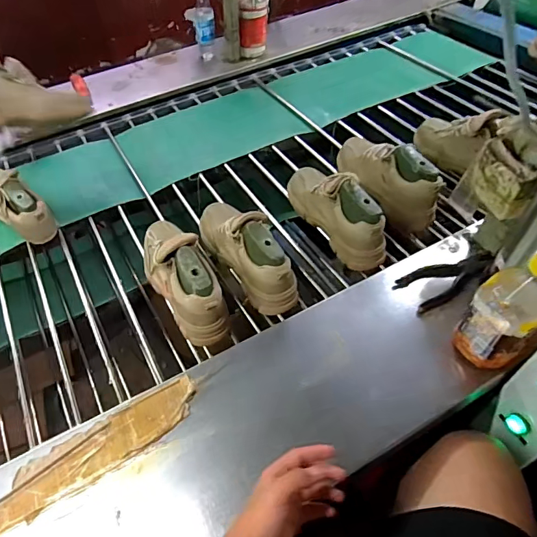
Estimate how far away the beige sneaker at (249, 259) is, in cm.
81.7
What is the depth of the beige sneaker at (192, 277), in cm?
76.1
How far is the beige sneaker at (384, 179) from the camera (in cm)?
90.9
